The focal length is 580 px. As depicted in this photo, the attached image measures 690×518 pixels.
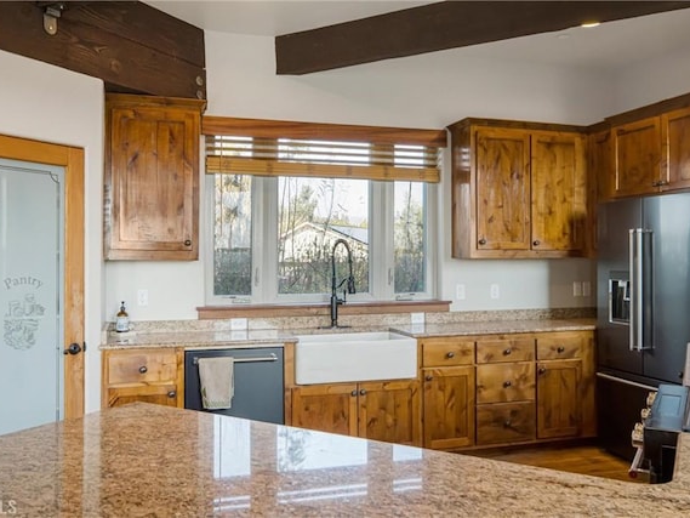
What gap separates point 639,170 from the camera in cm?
384

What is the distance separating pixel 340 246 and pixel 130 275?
1435 mm

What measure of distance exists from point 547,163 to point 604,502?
3.51m

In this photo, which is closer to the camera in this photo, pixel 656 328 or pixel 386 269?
pixel 656 328

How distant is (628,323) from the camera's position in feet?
12.2

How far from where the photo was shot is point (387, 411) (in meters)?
3.54

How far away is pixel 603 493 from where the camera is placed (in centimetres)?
104

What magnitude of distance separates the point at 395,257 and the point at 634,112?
185cm

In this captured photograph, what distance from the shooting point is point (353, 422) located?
346 cm

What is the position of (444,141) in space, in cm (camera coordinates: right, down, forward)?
(72, -86, 426)

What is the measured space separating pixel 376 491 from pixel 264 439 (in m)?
0.39

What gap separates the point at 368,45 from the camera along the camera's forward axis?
3508 millimetres

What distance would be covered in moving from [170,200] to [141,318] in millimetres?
812

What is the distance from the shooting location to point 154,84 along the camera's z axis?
3.41m

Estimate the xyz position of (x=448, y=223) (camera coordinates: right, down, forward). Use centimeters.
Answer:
(75, -26, 427)

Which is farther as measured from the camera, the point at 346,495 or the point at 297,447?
the point at 297,447

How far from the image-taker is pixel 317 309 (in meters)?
3.97

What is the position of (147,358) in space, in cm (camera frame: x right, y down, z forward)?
(-108, 54, 314)

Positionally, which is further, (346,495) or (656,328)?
(656,328)

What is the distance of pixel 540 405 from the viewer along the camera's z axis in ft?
12.9

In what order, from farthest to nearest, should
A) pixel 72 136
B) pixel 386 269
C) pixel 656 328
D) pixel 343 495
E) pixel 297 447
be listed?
pixel 386 269, pixel 656 328, pixel 72 136, pixel 297 447, pixel 343 495

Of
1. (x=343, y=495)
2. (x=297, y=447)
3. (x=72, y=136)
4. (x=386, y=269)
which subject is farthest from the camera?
(x=386, y=269)

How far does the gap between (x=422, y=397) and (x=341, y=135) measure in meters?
1.84
